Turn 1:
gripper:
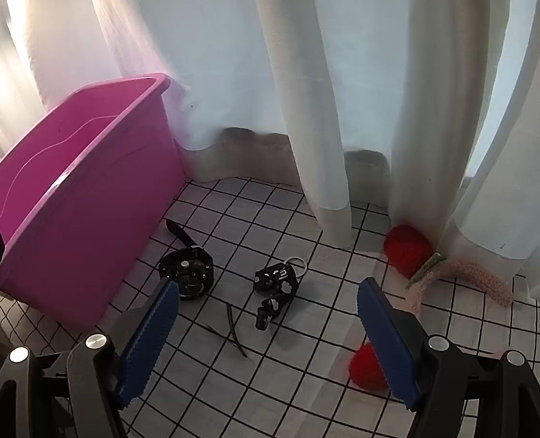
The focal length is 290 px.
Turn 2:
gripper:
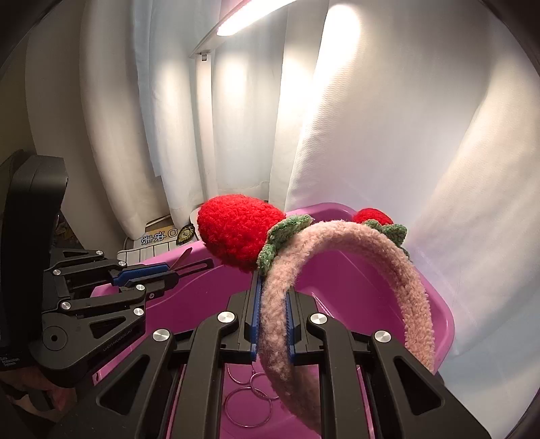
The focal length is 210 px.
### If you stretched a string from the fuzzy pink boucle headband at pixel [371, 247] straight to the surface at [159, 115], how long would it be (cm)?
38.5

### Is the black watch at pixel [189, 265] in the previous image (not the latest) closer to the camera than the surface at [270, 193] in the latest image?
Yes.

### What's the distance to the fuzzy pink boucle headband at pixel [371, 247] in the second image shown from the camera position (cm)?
11.4

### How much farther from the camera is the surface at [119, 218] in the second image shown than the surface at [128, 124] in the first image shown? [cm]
11.5

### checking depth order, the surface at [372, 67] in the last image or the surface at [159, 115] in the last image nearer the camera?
surface at [372, 67] in the last image

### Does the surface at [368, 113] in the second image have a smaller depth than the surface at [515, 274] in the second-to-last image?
Yes.

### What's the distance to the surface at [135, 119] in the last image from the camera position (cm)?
33.3

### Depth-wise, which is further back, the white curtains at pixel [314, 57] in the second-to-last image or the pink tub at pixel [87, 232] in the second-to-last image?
pink tub

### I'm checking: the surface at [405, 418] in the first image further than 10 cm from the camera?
Yes.

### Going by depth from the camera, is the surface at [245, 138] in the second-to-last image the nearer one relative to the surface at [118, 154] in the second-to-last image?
No.

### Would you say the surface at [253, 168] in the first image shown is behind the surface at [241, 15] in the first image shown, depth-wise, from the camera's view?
Yes.

